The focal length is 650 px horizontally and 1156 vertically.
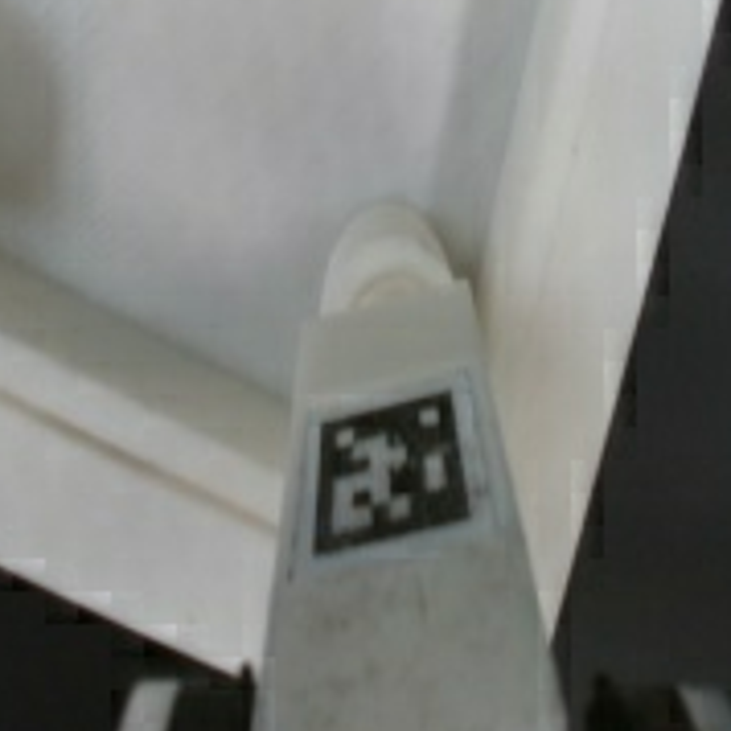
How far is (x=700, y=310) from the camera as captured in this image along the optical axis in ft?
0.52

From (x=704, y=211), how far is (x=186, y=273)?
123 millimetres

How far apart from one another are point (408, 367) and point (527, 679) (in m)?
0.04

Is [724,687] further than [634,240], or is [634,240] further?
[724,687]

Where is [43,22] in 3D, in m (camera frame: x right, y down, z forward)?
(-0.069, -0.041, 0.142)

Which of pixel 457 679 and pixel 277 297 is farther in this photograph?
pixel 277 297

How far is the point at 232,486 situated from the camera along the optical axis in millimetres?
134

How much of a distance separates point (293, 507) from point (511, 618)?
1.21 inches

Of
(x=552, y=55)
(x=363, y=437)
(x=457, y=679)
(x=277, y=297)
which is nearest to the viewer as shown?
(x=457, y=679)

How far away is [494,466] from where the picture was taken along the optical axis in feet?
0.27

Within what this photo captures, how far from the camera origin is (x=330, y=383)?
101 mm

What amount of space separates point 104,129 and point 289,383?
0.05 m

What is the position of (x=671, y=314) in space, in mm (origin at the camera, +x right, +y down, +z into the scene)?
(75, -7, 159)

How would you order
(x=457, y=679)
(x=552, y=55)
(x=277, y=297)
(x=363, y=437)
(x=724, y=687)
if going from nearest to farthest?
(x=457, y=679)
(x=363, y=437)
(x=552, y=55)
(x=277, y=297)
(x=724, y=687)

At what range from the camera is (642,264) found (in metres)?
0.13

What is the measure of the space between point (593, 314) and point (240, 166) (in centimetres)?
7.9

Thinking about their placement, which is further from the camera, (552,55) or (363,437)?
(552,55)

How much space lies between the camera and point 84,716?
0.566 feet

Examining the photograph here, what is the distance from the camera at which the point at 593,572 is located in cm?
17.0

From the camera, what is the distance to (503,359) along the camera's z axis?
131 millimetres

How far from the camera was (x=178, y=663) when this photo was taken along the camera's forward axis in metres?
0.17

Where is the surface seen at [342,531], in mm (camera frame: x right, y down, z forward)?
(-3, 12, 80)

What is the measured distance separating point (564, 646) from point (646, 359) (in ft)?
0.16
